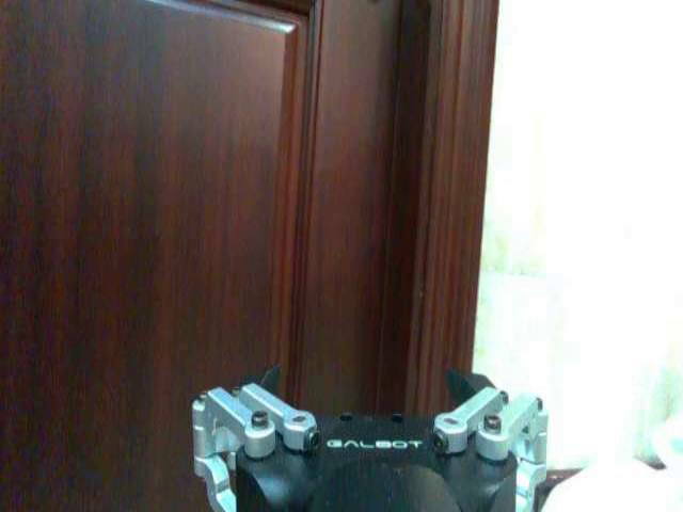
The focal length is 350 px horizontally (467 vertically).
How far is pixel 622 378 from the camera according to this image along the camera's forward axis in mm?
503

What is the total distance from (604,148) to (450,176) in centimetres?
25.0

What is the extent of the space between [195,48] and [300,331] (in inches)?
12.32

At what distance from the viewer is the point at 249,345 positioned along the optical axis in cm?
48.1

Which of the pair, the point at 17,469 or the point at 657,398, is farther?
the point at 657,398

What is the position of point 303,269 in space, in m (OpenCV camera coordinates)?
(-0.060, 0.010, 0.494)

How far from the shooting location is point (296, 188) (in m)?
0.49

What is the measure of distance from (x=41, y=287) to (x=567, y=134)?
0.69 metres

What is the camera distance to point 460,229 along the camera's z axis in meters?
0.41

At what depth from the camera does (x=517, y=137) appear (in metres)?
0.44

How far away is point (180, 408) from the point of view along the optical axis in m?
0.47

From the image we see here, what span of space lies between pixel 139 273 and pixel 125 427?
0.502ft

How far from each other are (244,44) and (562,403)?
567 millimetres

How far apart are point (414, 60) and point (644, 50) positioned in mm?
330

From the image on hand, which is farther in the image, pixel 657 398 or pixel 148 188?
pixel 657 398

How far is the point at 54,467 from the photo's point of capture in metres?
0.44

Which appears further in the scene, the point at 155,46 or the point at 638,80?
the point at 638,80

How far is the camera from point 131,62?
1.414 feet

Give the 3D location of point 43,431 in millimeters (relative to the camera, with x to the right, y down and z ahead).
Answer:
(-377, 161, 430)

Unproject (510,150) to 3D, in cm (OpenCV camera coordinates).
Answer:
(21.0, -10.4, 44.3)

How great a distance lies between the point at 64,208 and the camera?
423 millimetres
